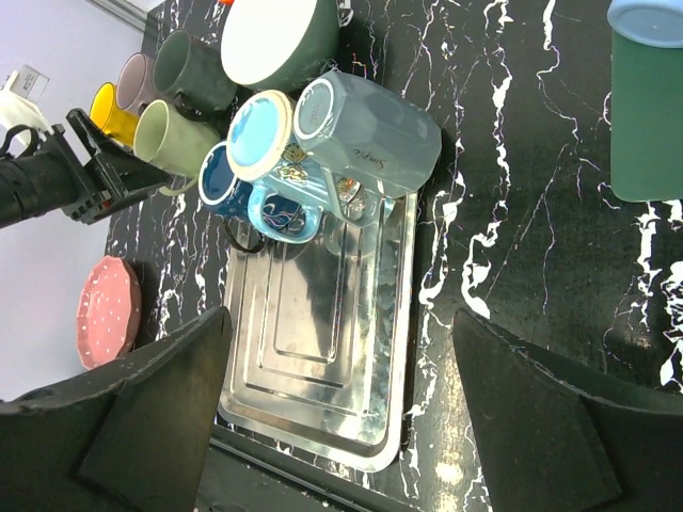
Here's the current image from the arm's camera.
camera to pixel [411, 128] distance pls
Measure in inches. 13.2 in or so.
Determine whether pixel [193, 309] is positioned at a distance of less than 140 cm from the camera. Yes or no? Yes.
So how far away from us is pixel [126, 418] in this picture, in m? Its depth is about 0.078 m.
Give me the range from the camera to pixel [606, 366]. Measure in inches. 11.1 in or so.
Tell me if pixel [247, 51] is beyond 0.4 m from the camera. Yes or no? Yes.
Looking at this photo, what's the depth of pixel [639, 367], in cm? 27.0 cm.
